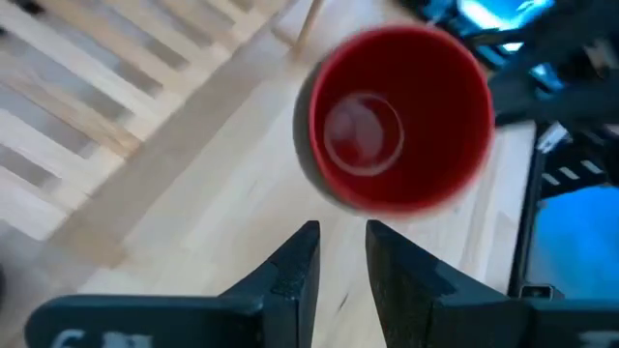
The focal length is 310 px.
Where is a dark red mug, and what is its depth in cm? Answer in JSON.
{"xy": [394, 130], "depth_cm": 19.3}
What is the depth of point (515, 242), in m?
0.516
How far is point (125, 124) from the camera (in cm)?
18.4
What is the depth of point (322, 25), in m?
0.519
